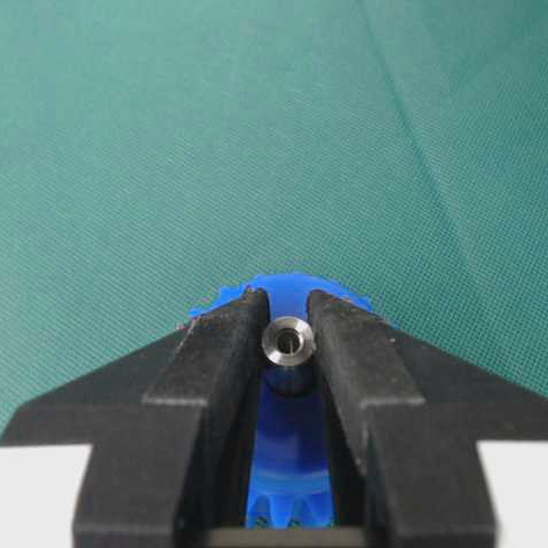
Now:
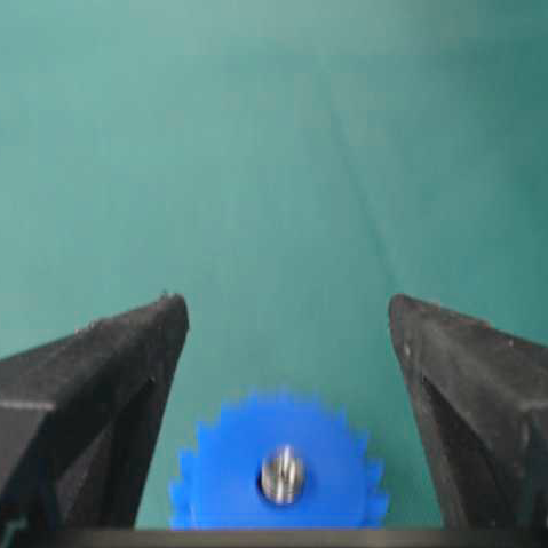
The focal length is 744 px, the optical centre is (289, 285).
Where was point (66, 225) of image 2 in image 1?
[38, 87]
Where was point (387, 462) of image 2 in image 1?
hidden
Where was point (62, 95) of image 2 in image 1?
out of view
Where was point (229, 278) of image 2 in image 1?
[230, 152]
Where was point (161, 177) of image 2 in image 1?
[151, 35]
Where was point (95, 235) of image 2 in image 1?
[72, 99]
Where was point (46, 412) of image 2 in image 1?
on the gripper
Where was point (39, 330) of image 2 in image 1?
[6, 206]
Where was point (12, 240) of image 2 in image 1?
out of view
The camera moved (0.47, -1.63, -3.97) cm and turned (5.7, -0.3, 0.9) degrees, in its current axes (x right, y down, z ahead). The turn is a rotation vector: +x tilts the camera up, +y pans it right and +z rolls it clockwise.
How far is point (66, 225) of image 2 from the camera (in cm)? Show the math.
Match in image 1: (38, 87)
Lens distortion: small
With the camera's turn undone = (38, 87) rotated by (-5.7, 0.3, -0.9) degrees = (45, 169)
Disparity in y = 169 - 225 = -56 px
Pixels from centre = 169 - 285 = -116 px
Depth = (focal length × move down - pixels from centre × move ahead) / disparity = (744 × (-1.63) - (-116) × (-3.97)) / (-56) = (-1212.72 - 460.52) / (-56) = -1673.24 / (-56) = 29.9 cm
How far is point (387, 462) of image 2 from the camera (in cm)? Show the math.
Match in image 1: hidden, so can't triangulate
Depth ≈ 25.4 cm
